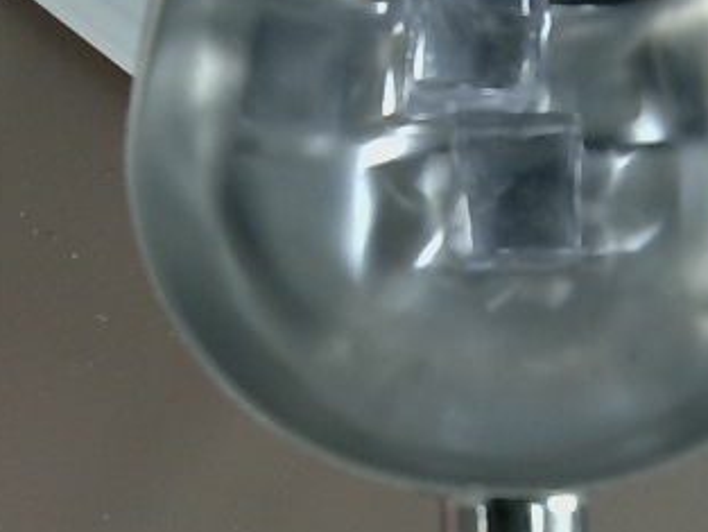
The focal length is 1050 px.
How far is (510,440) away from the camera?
0.192m

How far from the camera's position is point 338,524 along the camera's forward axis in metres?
0.314

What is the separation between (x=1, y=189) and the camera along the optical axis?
30.9cm

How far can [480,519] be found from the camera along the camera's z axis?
118mm

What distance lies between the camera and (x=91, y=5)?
0.293m

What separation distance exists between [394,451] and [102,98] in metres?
0.156

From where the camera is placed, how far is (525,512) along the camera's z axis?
0.117m

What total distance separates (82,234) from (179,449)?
69 millimetres

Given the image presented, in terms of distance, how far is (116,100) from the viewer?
11.90 inches

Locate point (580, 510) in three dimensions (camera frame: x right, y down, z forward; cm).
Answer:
(2.7, 2.9, 12.1)

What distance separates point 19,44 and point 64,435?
114mm

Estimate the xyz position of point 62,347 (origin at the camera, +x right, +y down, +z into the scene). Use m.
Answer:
(-0.086, 0.024, 0.314)

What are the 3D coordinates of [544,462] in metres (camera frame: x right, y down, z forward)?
(0.038, 0.039, 0.203)

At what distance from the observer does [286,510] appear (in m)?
0.315

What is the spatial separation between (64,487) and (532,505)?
0.766 feet

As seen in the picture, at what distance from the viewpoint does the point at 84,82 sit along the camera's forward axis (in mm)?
302

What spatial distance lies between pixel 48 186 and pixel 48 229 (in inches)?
0.49
